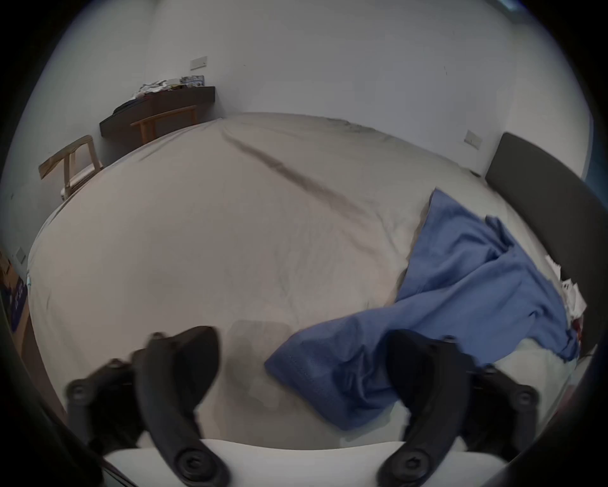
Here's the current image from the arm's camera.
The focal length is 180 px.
Along the camera's viewing axis, the surface at column 309, row 319 is 12.6 cm out.
The distance from the camera to the surface at column 158, row 283 is 12.5 cm.
The distance from the camera to the surface at column 341, row 149 is 45.8 cm.
The range from the camera to the surface at column 214, row 134 is 49.2 cm.
The depth at the surface at column 204, row 279 is 13.8 cm.
The distance from the camera to the surface at column 173, row 260 is 14.5 cm.
Judging by eye, the surface at column 228, row 137 is 45.7 cm from the camera.
